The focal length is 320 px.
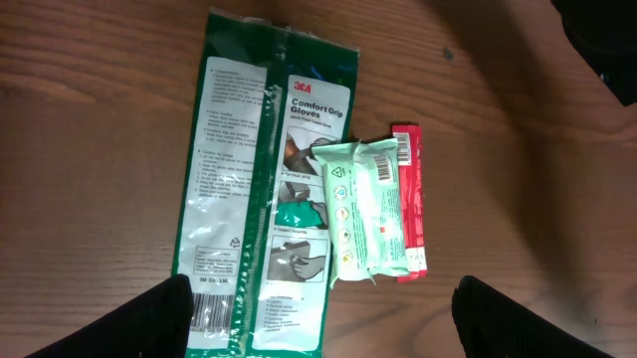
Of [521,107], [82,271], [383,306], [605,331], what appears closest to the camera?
[82,271]

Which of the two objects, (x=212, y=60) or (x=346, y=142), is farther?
(x=346, y=142)

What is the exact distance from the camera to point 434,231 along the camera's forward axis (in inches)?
13.26

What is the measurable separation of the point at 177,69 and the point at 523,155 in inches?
14.65

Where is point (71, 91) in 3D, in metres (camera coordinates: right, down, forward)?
(-0.193, -0.068, 0.247)

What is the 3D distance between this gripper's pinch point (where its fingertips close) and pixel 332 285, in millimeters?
222

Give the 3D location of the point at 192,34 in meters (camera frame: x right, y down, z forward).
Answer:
(-0.108, -0.123, 0.271)

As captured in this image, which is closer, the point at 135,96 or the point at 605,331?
the point at 135,96

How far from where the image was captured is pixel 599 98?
40.3cm

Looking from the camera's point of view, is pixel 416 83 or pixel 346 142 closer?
pixel 346 142

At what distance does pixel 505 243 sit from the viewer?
1.190 ft

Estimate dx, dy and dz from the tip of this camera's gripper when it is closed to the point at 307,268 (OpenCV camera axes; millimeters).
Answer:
(-11, 45, 188)

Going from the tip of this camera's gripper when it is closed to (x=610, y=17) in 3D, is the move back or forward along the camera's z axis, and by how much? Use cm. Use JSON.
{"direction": "forward", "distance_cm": 4.0}

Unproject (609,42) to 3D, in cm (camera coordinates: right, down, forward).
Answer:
(12.6, -6.0, 14.0)

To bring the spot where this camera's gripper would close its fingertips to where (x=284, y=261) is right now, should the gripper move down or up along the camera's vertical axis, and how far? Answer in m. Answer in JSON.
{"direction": "down", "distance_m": 0.037}

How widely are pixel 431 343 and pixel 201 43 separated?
36.7cm

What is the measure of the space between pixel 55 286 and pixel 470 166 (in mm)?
392

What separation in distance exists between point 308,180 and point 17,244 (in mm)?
224

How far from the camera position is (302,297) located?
283 mm

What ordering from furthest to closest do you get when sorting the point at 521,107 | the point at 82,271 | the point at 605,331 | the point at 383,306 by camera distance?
1. the point at 605,331
2. the point at 521,107
3. the point at 383,306
4. the point at 82,271

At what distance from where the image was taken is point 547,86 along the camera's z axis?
0.379 meters

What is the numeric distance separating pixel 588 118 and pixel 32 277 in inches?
23.29

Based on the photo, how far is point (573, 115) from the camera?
1.283ft

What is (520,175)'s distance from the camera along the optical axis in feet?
1.207

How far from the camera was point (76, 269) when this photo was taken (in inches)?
9.78

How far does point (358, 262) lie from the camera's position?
0.940 ft

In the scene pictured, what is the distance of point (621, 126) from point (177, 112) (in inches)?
20.82
